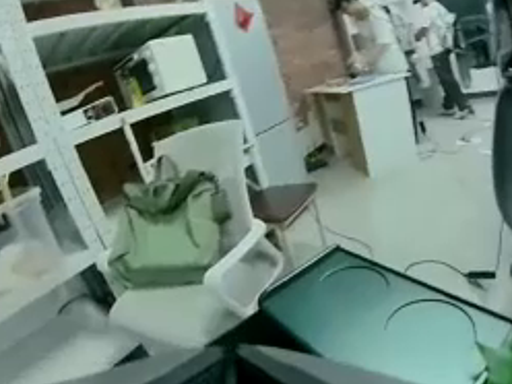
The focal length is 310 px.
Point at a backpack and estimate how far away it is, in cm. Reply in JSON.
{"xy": [172, 217], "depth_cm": 109.9}
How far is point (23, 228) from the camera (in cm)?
88.0
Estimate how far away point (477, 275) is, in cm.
107.4
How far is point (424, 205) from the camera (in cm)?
172.7
